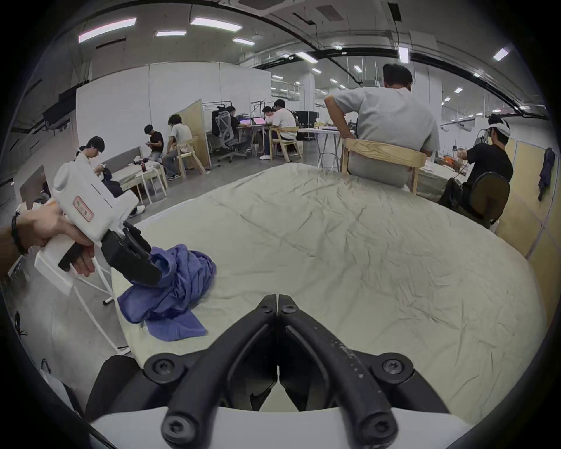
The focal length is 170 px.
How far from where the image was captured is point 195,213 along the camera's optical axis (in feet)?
1.85

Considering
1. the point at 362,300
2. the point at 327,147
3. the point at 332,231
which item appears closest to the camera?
the point at 362,300

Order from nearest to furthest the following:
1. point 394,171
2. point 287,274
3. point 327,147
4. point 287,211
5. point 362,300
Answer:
1. point 362,300
2. point 287,274
3. point 287,211
4. point 394,171
5. point 327,147

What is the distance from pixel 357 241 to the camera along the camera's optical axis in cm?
42.1

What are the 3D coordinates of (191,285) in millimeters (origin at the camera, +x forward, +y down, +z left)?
(270, 114, 168)

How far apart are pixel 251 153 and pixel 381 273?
386.8 cm

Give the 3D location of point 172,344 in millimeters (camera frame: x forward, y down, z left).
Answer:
(205, 218, 197)

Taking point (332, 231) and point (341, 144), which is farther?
point (341, 144)

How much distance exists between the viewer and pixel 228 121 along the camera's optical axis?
285.2 cm

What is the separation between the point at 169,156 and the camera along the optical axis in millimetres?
2360

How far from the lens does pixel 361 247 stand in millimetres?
400

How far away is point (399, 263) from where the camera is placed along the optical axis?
1.117ft

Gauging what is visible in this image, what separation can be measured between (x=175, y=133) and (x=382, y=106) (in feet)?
9.72

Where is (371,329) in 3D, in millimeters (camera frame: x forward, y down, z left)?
(226, 185, -160)

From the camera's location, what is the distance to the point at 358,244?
0.41 metres

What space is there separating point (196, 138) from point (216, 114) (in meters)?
1.22

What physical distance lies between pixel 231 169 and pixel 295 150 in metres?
1.62

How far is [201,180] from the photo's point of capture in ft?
7.92

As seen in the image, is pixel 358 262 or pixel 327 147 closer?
pixel 358 262

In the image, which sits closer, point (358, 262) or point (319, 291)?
point (319, 291)

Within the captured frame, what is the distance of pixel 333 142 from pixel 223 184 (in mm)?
1512

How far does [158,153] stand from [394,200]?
413.4 centimetres

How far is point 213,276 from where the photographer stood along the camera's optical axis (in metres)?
0.34
